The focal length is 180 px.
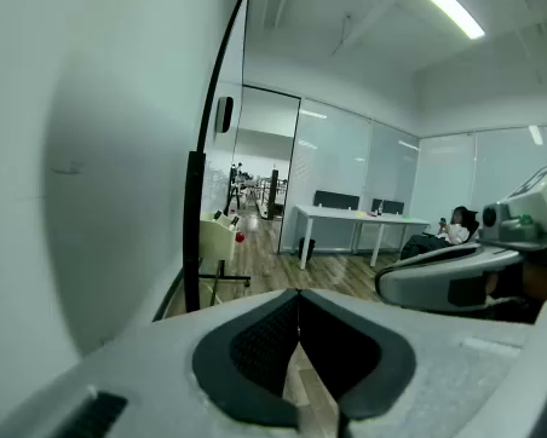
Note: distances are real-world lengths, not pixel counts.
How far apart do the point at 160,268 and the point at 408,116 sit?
4391 mm

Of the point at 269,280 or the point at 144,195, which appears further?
the point at 269,280

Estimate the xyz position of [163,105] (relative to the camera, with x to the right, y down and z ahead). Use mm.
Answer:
(-687, -665, 925)

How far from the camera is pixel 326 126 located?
250.7 centimetres

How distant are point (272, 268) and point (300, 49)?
10.910ft

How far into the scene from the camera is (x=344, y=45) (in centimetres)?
213.0

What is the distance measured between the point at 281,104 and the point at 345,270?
2658mm

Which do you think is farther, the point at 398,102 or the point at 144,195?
the point at 398,102

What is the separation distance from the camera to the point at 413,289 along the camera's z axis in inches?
3.94

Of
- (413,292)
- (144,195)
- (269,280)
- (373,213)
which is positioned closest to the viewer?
(413,292)

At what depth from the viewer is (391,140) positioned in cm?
269.9

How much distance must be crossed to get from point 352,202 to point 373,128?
1355 millimetres

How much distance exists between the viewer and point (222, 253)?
0.501 m

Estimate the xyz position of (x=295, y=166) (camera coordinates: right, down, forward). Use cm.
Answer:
(32.1, -77.6, 259.1)

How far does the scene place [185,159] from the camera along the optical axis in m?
1.598

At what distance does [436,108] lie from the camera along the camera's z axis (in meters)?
2.296

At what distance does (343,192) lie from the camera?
9.150 ft

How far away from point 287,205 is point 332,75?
2.232 metres

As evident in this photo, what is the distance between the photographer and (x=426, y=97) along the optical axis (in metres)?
2.461

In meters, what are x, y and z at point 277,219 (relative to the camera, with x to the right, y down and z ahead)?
(0.079, 0.013, 3.531)

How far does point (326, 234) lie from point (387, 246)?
143.6 cm

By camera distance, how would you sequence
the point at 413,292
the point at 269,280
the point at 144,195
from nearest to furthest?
1. the point at 413,292
2. the point at 144,195
3. the point at 269,280

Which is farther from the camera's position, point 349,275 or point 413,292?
point 349,275
